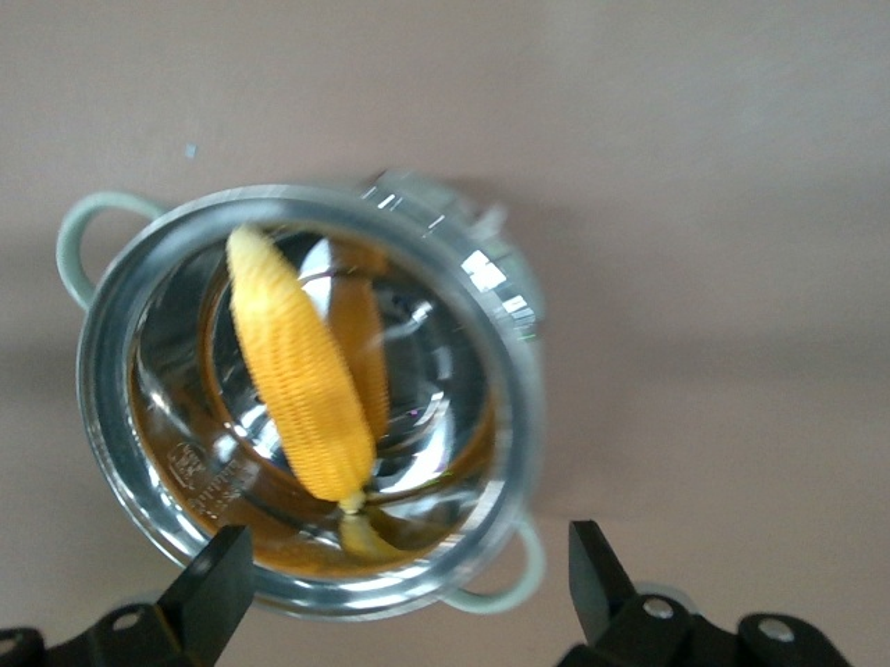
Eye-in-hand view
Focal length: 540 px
For a two-finger grasp, how wide is the corn?
1. 2 cm
2. 4 cm
2. 4 cm
Distance of the pot from the lens?
1. 24 cm
2. 12 cm
1. 24 cm
Camera-to-corn range?
1. 24 cm
2. 51 cm
3. 35 cm
1. 24 cm
